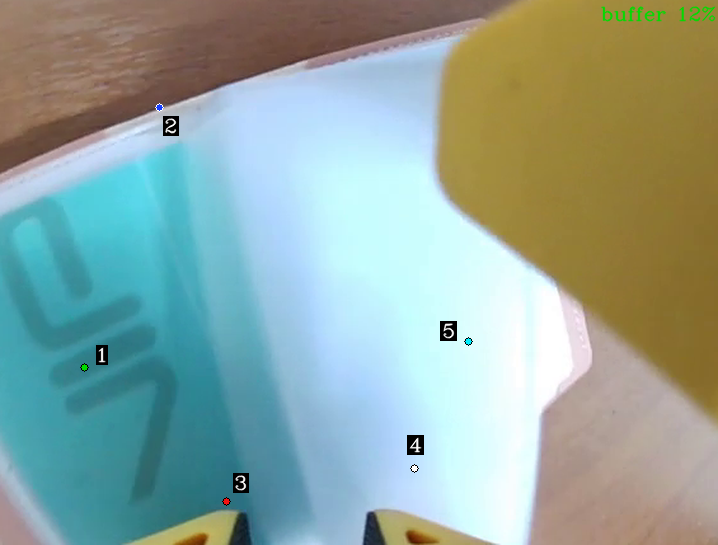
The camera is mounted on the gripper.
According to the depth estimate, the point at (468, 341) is 4.4 inches from the camera.
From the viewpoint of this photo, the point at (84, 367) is 3.0 inches away.
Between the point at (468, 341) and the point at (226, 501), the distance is 2.3 inches.
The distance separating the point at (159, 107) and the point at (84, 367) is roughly 1.9 inches.
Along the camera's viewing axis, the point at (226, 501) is 3.5 inches out.
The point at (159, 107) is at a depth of 3.6 inches.
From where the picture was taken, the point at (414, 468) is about 4.2 inches away.
